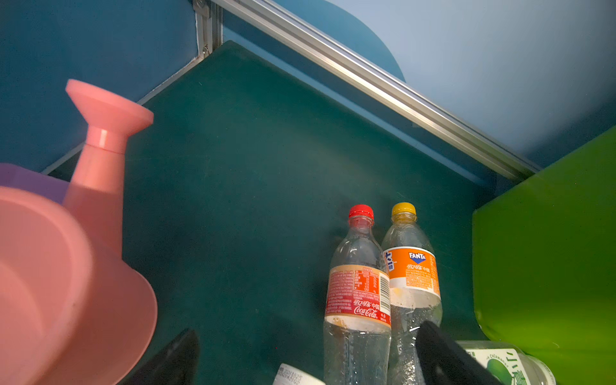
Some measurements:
Operator: Would swinging the camera left bring the tall lime-green plastic bin @ (x=544, y=231) closer to the middle of the image?
Robot: no
Operator: Which half of the photo could you skip when looking for the part of the tall lime-green plastic bin @ (x=544, y=231), left or right?
Robot: left
